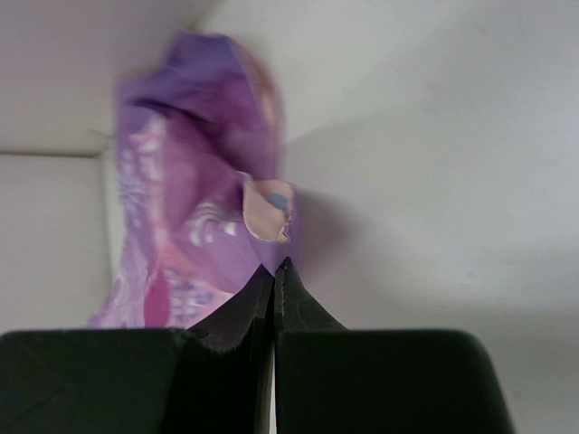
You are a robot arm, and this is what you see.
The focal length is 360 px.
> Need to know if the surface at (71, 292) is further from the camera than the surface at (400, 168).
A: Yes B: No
A
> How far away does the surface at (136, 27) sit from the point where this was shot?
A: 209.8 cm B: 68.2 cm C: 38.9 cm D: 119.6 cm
C
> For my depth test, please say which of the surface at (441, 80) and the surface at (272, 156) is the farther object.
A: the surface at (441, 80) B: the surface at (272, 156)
B
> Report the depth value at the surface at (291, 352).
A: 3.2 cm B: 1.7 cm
A
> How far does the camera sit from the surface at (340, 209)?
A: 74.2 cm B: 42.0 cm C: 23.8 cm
C
